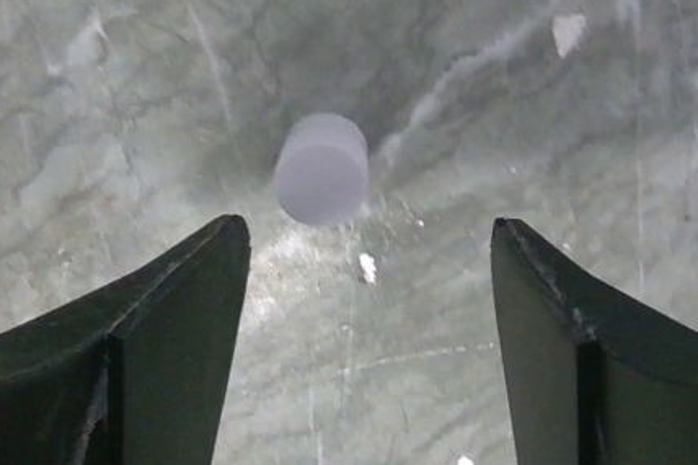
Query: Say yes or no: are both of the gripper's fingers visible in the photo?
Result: Yes, both are visible.
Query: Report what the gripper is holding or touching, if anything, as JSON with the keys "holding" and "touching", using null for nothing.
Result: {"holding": null, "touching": null}
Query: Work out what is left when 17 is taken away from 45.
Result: 28
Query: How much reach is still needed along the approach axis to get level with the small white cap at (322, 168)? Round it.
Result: 0.01 m
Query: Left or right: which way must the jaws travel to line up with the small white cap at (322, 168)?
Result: left
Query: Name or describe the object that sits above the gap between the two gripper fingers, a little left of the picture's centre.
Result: a pale lavender-grey cylinder, perhaps a cap
